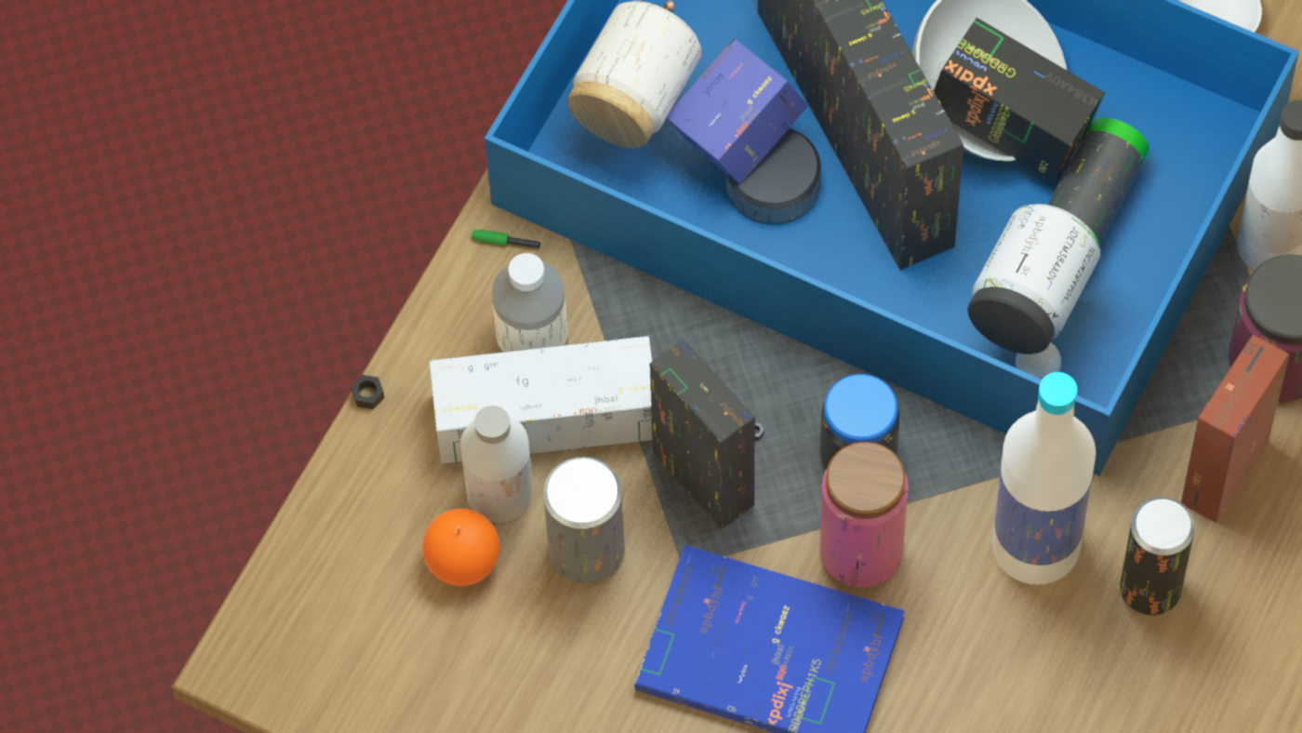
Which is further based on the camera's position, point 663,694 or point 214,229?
point 214,229

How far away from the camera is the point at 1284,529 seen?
12.807ft

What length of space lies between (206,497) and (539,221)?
0.815 metres

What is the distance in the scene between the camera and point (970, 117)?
4.011m

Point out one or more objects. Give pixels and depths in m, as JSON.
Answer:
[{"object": "box", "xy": [1234, 428], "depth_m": 3.760}, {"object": "jar", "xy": [633, 73], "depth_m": 3.945}]

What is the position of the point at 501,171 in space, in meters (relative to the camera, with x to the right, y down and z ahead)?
(-0.132, -0.172, 3.994)

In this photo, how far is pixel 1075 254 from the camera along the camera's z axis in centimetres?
388.7

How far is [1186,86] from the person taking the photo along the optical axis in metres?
4.100

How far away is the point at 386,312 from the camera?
15.800 feet

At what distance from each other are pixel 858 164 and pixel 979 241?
13.1cm

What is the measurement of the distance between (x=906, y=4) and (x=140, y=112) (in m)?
1.117

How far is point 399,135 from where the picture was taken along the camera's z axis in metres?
4.913

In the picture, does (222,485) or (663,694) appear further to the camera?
(222,485)

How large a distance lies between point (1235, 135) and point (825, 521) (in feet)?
1.887

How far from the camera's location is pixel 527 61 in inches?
194.94

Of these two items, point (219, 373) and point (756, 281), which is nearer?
point (756, 281)

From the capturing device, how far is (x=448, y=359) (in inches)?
154.18

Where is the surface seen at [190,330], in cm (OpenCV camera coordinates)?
(-49.0, -3.8, 481.0)
